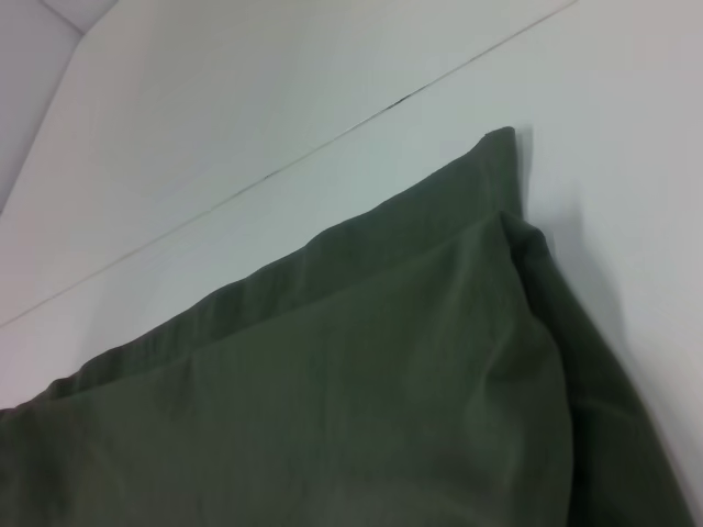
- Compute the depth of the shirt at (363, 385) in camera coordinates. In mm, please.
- about 298 mm
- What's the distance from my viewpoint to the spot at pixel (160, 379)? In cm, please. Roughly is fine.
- about 42 cm
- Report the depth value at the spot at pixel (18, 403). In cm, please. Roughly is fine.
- about 57 cm
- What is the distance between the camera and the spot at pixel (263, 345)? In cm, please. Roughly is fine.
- about 37 cm
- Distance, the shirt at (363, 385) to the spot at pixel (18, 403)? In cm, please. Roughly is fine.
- about 40 cm
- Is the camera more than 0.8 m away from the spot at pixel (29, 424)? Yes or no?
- no
